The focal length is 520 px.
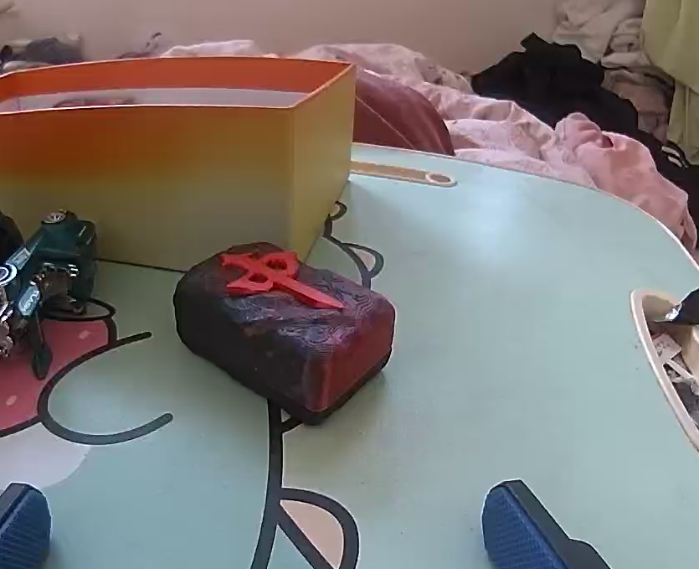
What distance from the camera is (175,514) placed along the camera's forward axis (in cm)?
10.9

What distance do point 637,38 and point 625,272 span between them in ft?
3.756

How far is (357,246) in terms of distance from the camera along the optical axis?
22.8 centimetres

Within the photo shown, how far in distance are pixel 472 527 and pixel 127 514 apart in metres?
0.085

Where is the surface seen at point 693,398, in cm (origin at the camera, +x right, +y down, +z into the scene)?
(13.5, 3.8, 16.5)

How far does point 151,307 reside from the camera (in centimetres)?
17.8

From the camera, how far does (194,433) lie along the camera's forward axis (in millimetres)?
131

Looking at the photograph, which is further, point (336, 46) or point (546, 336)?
point (336, 46)

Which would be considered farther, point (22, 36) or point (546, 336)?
point (22, 36)

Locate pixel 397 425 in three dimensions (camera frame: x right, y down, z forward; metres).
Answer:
(0.014, 0.039, 0.142)

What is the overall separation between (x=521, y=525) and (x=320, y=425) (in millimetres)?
65

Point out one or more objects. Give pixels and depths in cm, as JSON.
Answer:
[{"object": "orange box", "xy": [133, 164], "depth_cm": 17.8}, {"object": "dark red case", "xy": [285, 333], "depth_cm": 13.1}]

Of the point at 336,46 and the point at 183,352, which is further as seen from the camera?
the point at 336,46

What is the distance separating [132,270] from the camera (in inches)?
7.77

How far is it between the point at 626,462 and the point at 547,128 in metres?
0.565

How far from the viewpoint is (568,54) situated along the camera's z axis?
41.12 inches

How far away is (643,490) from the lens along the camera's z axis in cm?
12.7

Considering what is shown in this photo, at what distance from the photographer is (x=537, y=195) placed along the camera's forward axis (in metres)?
0.311
